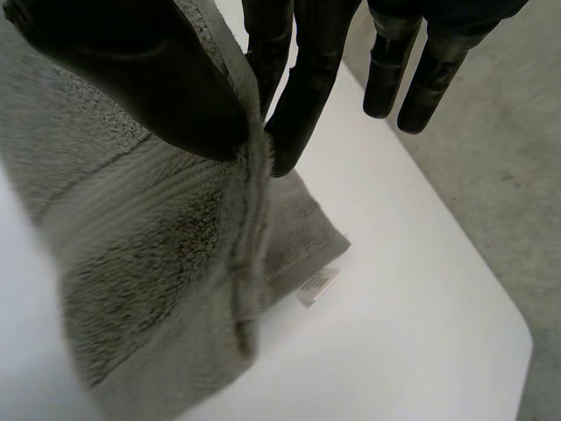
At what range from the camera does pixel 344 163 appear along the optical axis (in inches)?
19.02

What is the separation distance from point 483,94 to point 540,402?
524 millimetres

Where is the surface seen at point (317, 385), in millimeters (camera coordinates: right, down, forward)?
(32, 141, 273)

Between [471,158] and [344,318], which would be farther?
[471,158]

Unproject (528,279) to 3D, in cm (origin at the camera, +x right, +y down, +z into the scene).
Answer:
(40.9, 11.7, 55.8)

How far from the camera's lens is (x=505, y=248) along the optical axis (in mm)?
572

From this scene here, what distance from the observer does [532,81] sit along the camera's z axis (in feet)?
1.668

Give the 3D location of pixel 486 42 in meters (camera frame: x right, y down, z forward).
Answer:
(0.329, -0.259, 0.537)

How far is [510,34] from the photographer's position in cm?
51.6

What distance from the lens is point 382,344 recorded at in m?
0.334

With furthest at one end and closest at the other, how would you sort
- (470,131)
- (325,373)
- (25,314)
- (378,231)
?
(470,131), (378,231), (325,373), (25,314)

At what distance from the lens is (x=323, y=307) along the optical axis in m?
0.317

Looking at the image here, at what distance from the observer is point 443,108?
59.5 cm

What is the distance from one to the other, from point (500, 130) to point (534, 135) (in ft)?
0.148

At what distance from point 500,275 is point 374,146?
308mm

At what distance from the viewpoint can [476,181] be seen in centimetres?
58.2

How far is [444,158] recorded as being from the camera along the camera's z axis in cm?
60.9

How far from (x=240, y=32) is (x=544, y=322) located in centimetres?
65.8

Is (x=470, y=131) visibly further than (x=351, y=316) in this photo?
Yes

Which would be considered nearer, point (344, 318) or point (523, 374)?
point (344, 318)

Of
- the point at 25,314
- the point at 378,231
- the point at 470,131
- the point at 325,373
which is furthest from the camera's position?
the point at 470,131

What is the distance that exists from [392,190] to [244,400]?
0.386m

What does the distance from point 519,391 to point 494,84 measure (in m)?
0.446
